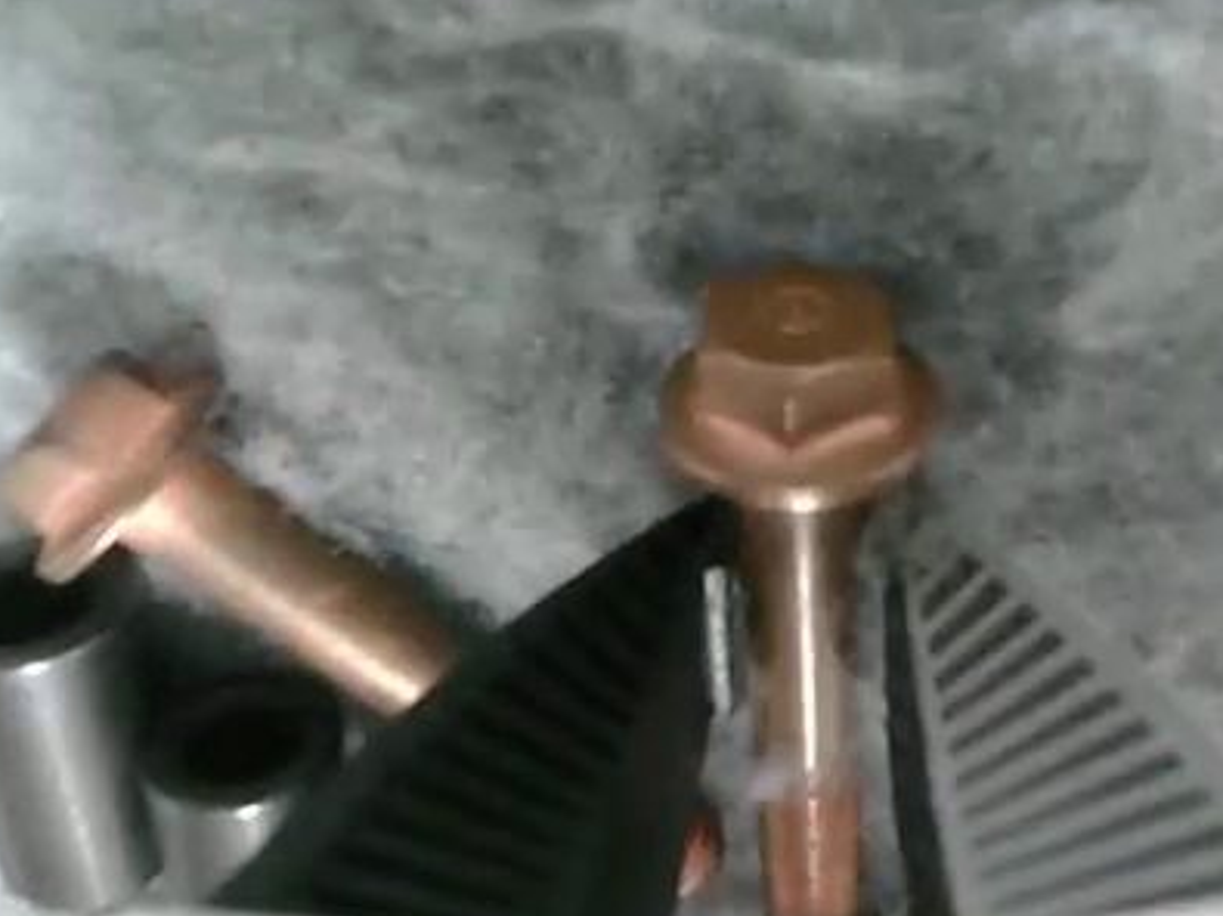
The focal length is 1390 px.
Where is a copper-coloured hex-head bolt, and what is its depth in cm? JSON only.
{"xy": [109, 471], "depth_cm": 10.6}
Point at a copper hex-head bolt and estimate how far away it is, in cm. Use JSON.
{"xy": [797, 406], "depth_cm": 9.2}
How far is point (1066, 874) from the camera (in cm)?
8.3
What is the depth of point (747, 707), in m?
0.122
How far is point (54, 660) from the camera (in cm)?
11.5
